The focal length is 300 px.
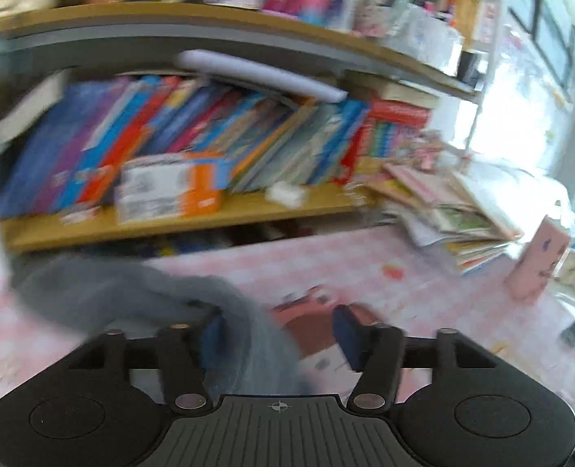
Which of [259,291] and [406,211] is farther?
[406,211]

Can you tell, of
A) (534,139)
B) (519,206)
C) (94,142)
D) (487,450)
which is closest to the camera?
(487,450)

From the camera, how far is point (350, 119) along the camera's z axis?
542mm

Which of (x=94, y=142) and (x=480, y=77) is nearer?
(x=94, y=142)

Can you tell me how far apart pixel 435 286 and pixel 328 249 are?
17.8 cm

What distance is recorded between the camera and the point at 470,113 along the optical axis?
59.6cm

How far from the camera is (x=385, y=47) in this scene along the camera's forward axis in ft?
1.296

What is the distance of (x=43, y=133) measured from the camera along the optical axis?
0.982 feet

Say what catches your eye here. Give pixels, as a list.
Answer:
- grey sweatshirt [125,291]

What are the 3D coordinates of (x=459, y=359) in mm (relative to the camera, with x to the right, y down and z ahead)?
(53, 38, 77)

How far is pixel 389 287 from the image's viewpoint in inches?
16.04

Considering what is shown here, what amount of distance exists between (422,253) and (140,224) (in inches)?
18.18

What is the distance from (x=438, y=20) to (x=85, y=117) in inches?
22.98

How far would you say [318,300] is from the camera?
14.23 inches

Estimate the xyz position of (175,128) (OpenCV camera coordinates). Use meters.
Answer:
(-0.160, -0.150, 0.397)

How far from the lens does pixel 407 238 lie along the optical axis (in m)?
0.544

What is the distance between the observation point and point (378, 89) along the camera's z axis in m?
0.547

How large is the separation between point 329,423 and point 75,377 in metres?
0.062
